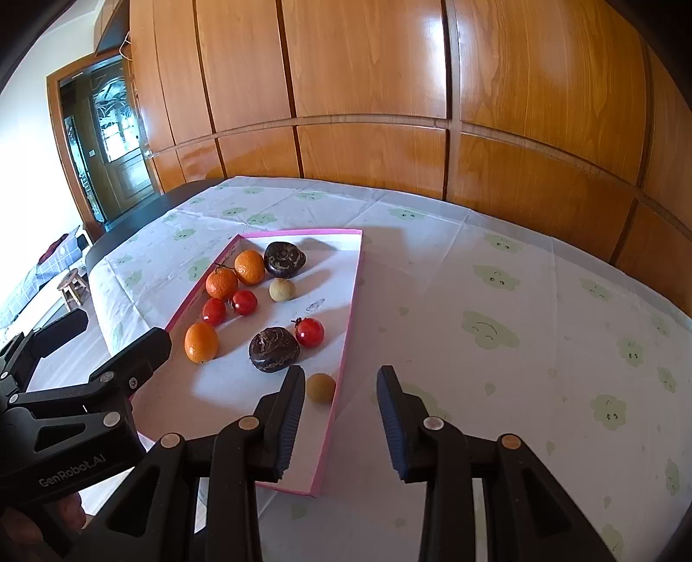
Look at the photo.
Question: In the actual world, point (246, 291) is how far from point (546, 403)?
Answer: The distance is about 32.7 cm.

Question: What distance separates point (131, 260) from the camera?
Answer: Maybe 44.0 cm.

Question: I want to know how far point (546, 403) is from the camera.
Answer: Estimated at 17.8 cm.

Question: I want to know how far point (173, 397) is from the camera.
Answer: I'd estimate 20.8 cm.

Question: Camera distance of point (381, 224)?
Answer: Its depth is about 41.0 cm.

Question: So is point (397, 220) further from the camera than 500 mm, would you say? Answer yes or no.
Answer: No

